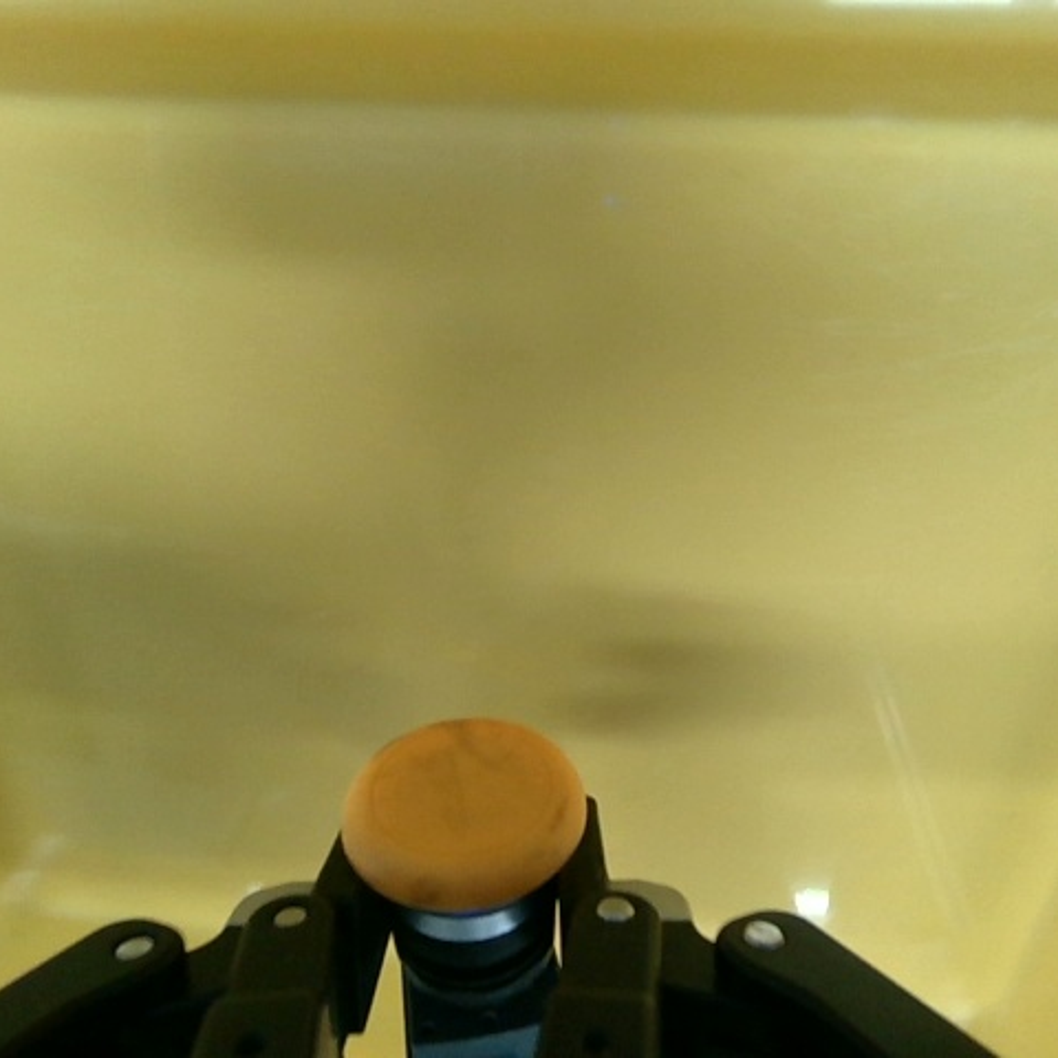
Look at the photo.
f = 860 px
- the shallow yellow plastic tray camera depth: 15.7 centimeters
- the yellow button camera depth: 13.4 centimeters
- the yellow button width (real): 3.8 centimeters
